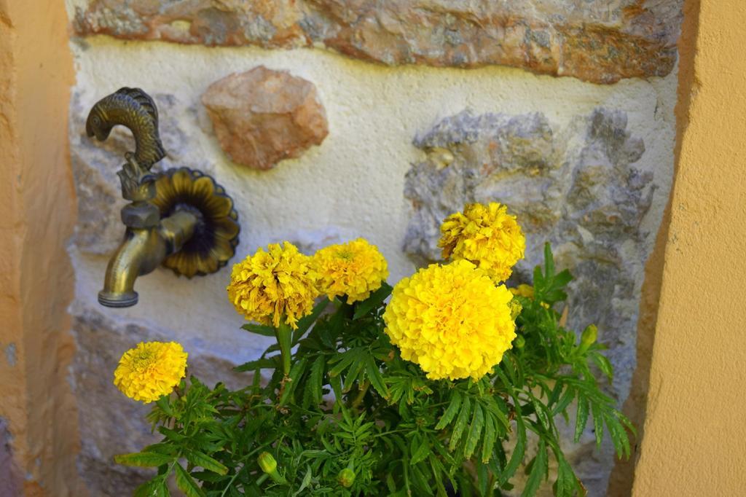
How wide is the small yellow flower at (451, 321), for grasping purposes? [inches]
3.1 inches
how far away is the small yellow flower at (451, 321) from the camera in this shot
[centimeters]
63.9 centimeters
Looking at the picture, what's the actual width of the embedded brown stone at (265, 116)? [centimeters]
9.3 centimeters
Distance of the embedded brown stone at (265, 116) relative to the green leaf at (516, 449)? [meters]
0.311 meters
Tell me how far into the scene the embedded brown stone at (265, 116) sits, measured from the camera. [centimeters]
80.8 centimeters
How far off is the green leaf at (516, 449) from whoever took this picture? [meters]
0.705 meters
